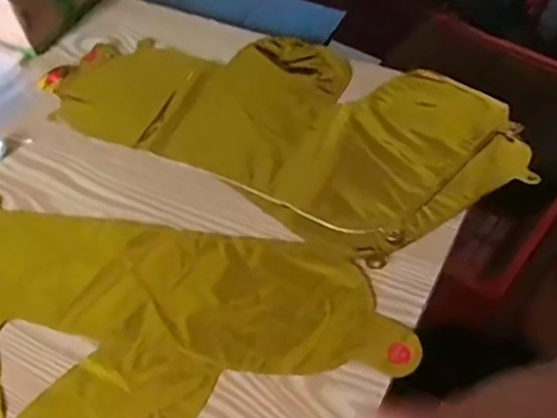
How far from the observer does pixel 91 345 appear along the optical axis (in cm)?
42.3

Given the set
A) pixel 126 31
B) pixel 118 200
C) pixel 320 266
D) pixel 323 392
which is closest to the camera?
pixel 323 392

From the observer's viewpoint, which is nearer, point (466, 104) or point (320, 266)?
point (320, 266)

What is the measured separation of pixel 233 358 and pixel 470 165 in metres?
0.255

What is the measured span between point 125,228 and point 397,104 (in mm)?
263

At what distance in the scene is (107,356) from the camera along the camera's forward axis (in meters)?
0.417

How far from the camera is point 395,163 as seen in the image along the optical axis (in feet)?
1.662

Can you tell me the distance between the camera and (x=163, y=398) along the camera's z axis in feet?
1.296

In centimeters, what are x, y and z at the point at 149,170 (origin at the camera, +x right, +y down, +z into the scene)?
(-11.2, -3.4, 52.0)

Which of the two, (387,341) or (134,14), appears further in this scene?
(134,14)

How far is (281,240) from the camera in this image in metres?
0.464

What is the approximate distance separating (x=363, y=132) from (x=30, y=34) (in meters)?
0.370

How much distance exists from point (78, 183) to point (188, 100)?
0.132 m

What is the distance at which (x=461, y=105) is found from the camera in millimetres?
544

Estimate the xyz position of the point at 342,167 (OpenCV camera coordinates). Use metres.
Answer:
(0.054, -0.035, 0.497)

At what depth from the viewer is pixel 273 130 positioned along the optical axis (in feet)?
1.762

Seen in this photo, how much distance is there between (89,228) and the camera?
481mm

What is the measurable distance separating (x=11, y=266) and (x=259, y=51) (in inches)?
12.26

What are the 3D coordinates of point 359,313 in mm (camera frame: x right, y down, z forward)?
(58, 74, 423)

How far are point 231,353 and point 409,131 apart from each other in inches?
9.89

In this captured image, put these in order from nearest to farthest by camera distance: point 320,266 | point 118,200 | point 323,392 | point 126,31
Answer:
point 323,392, point 320,266, point 118,200, point 126,31

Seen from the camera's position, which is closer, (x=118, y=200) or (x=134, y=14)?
(x=118, y=200)

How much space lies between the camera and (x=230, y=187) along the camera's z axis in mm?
505
